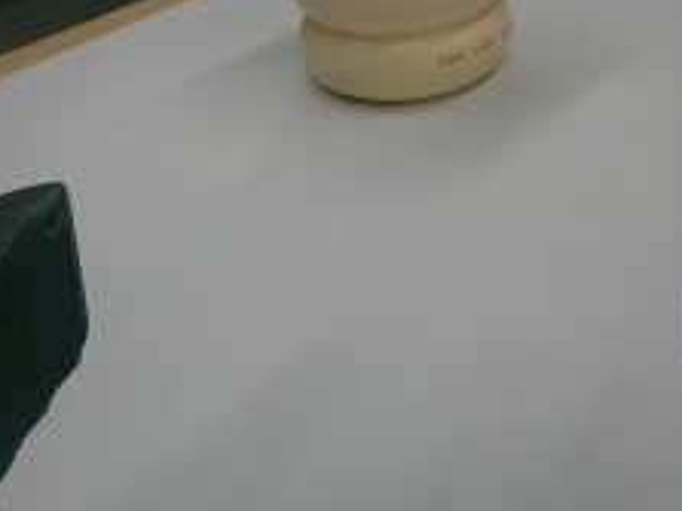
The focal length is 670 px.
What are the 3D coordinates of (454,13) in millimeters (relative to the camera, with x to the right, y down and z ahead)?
(48, -103, 279)

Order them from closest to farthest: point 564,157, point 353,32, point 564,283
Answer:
point 564,283 < point 564,157 < point 353,32

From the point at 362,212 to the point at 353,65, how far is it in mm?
84

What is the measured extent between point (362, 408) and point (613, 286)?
0.088m

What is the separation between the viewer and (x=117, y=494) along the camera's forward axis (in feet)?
0.566

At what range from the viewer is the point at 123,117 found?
0.340m

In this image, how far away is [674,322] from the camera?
192 millimetres

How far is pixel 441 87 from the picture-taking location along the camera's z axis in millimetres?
297

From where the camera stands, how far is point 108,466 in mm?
179

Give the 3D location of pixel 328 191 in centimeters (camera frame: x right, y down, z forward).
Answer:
(-0.5, -2.6, 26.4)

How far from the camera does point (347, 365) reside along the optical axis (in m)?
0.196

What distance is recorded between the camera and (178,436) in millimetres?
184

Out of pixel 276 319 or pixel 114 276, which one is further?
pixel 114 276

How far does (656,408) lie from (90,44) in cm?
40.1

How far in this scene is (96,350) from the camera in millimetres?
213

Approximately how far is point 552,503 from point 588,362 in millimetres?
45

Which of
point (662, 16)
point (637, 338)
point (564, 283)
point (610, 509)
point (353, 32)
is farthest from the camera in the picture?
point (662, 16)

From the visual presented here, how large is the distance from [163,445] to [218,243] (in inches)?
3.42

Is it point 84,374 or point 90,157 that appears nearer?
point 84,374

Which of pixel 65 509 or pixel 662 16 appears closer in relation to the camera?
pixel 65 509

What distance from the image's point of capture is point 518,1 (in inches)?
15.28

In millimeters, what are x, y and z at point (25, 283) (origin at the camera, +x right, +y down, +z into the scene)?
(-38, 3, 79)

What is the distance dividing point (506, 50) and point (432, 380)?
21.7 centimetres
